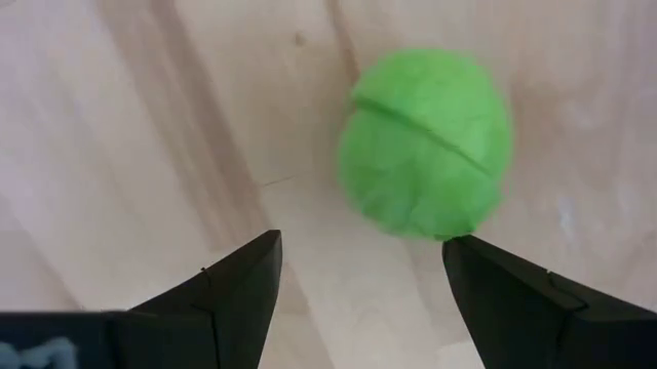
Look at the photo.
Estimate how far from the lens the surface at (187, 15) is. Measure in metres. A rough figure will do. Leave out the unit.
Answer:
0.10
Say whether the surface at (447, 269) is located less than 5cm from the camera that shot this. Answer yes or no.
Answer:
No
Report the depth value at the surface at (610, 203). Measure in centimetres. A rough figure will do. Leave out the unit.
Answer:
13
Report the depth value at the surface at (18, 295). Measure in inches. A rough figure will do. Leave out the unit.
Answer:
5
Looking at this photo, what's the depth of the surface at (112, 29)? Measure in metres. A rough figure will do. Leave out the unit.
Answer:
0.10
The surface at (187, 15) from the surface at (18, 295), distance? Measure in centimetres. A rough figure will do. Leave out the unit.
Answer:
14
